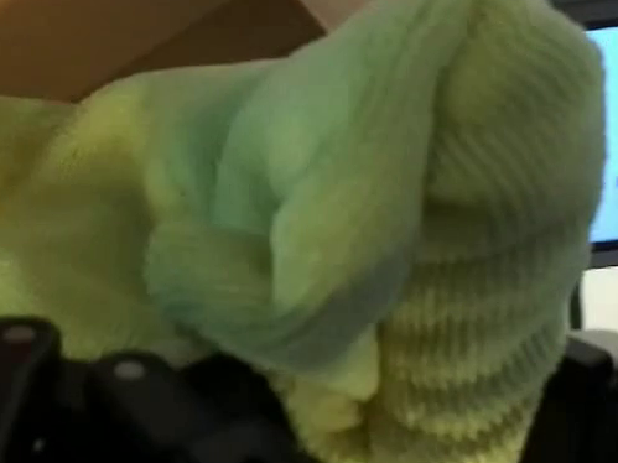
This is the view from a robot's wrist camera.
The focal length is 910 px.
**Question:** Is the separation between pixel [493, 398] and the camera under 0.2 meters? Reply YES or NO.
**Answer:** YES

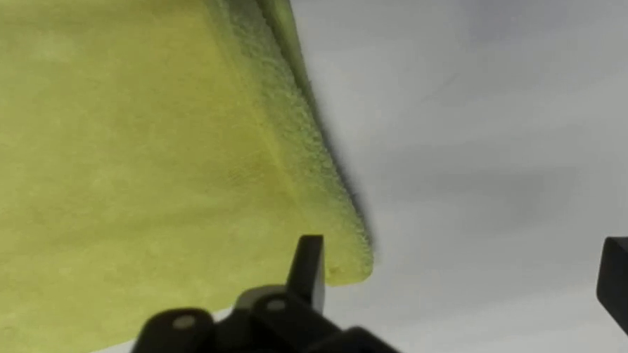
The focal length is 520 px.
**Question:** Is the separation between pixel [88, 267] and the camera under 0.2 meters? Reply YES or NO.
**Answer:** NO

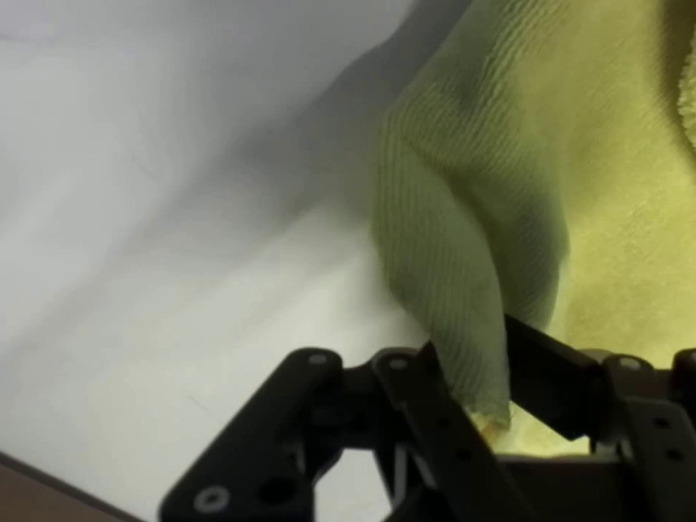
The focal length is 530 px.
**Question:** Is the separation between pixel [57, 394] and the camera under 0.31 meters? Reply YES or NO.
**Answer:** YES

